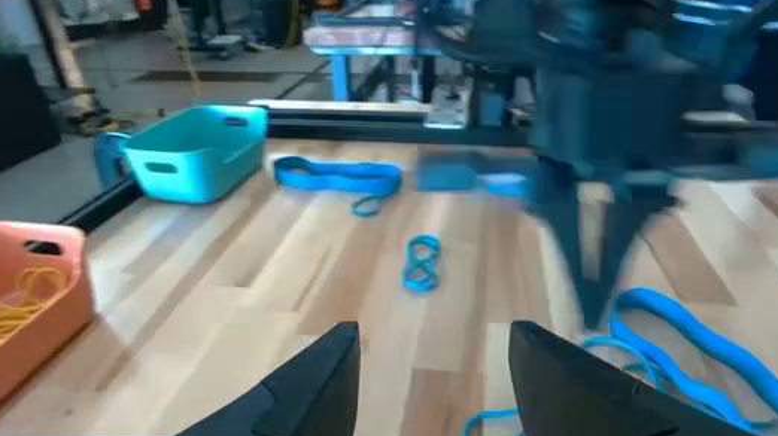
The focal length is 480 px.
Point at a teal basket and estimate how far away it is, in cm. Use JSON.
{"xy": [212, 154], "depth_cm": 46.0}
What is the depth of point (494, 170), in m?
0.253
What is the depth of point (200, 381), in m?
0.288
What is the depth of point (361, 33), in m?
1.547
